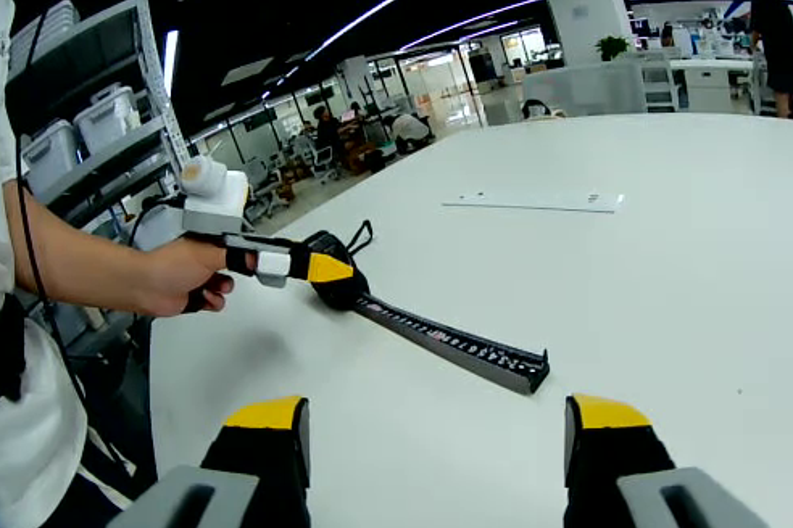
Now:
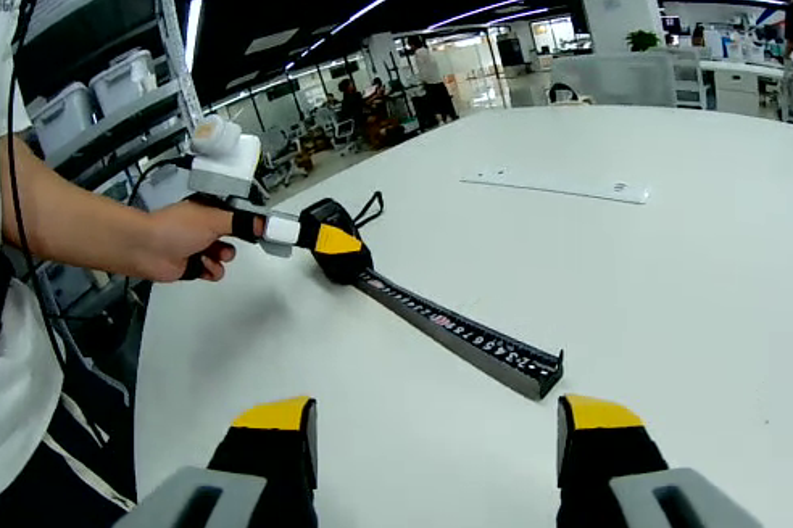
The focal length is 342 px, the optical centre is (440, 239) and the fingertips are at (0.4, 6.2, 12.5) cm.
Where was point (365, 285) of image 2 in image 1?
[363, 309]
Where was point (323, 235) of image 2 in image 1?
[314, 264]
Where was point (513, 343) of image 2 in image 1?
[503, 348]
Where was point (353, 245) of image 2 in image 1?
[345, 272]
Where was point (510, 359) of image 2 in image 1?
[501, 362]
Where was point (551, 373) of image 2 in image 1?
[538, 371]
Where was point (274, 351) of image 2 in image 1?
[279, 378]
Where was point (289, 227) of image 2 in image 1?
[280, 260]
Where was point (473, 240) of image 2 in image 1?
[460, 260]
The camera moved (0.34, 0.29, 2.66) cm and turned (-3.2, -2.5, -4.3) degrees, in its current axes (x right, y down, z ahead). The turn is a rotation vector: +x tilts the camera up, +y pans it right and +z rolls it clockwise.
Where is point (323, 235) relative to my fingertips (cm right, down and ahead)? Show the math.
Match in image 1: (314, 264)
Lens distortion: small
Without the rotation = (314, 264) rotated by (3.2, 2.5, 4.3) degrees = (330, 236)
Disparity in x = 330 - 323 = 7 px, too small to triangulate
Estimated depth ≈ 32.3 cm
Right of the camera ≈ -11.5 cm
Down from the camera ≈ -0.4 cm
From the fingertips = (right, down, depth) - fingertips = (-11.5, -0.4, 32.3) - (0.4, 6.2, 12.5) = (-11.9, -6.6, 19.8) cm
Between the fingers? no
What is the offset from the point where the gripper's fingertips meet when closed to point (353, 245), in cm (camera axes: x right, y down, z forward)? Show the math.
Match in image 1: (345, 272)
Lens distortion: too large to triangulate
Estimated depth ≈ 34.0 cm
Right of the camera ≈ -8.8 cm
Down from the camera ≈ 0.6 cm
From the fingertips = (right, down, depth) - fingertips = (-8.8, 0.6, 34.0) - (0.4, 6.2, 12.5) = (-9.2, -5.6, 21.5) cm
Between the fingers? no
